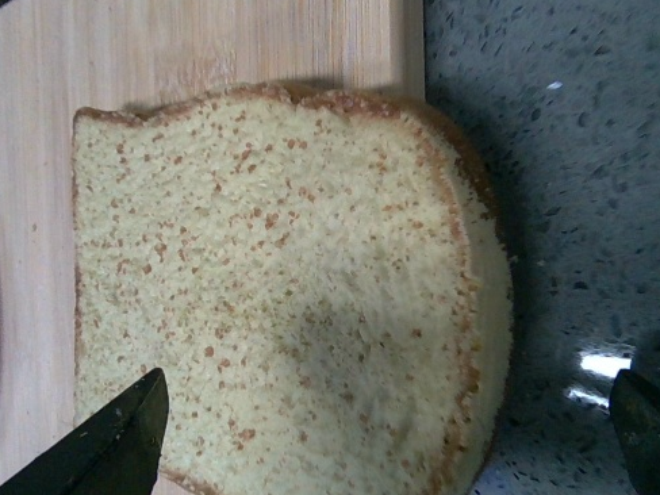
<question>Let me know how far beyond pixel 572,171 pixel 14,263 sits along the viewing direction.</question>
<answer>Pixel 14,263 is farther by 5.0 in.</answer>
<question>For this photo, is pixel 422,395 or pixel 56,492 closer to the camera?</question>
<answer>It's pixel 56,492.</answer>
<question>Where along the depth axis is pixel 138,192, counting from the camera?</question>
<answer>The depth is 6.4 in.</answer>
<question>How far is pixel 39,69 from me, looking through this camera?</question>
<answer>It's about 8.8 in away.</answer>
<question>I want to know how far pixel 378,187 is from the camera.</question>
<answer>It's about 4.3 in away.</answer>
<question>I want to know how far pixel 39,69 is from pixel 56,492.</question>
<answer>It comes to 8.2 in.</answer>
